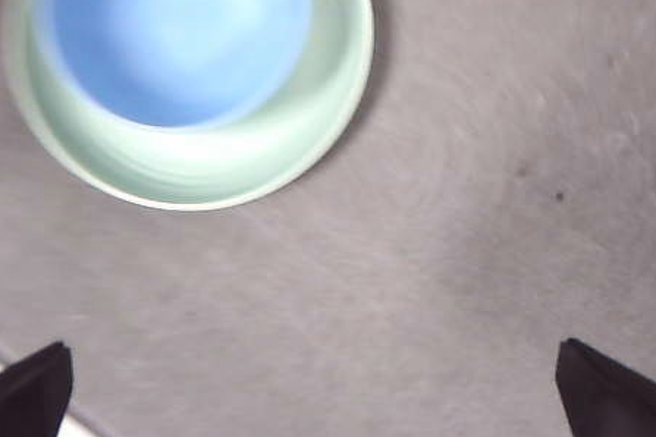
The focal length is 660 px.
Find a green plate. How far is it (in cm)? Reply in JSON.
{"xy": [229, 164], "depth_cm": 37.4}
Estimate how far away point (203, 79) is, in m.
0.38
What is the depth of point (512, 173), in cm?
37.2
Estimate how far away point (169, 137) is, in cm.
38.3
